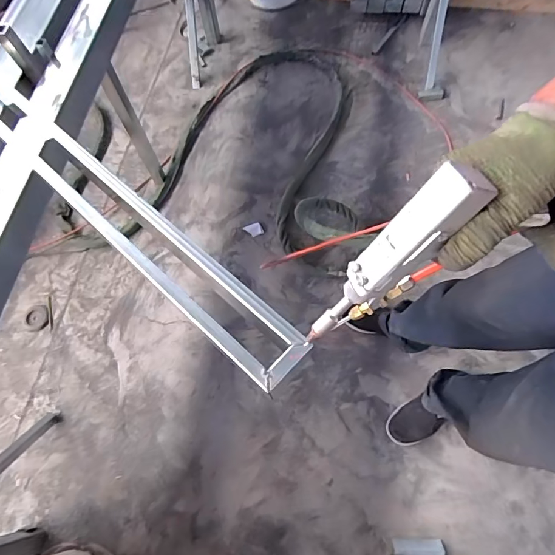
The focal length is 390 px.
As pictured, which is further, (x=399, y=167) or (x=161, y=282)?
(x=399, y=167)

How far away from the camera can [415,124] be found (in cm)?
169.1

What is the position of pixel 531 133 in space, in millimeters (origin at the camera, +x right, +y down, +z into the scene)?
(196, -112, 311)

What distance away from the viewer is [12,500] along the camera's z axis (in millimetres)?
1142

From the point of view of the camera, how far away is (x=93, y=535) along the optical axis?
111.5cm

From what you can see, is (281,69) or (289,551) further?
(281,69)

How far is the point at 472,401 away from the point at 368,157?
1.072m

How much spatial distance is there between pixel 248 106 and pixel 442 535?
5.665 ft

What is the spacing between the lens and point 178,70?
1870 millimetres

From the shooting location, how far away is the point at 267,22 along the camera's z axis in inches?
77.75

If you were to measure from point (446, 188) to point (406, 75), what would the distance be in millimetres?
1802

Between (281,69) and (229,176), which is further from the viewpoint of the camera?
(281,69)

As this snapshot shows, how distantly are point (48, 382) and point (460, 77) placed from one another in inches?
82.07

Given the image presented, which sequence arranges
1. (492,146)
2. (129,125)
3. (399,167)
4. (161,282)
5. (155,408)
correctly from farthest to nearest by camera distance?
(399,167) > (129,125) > (155,408) > (161,282) > (492,146)

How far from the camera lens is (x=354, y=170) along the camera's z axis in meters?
1.621

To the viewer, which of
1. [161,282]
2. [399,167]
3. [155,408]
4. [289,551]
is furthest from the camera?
[399,167]

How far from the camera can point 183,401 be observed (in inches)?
49.85

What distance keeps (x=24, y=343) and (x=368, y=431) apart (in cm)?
117.7

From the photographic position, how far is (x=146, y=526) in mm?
1133

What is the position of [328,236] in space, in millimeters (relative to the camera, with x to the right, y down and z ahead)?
(138, -113, 1081)

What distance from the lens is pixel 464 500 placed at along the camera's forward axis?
3.793 feet

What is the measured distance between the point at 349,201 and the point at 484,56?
3.346ft

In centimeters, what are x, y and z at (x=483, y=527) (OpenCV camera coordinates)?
(56.7, 68.8, 113.0)
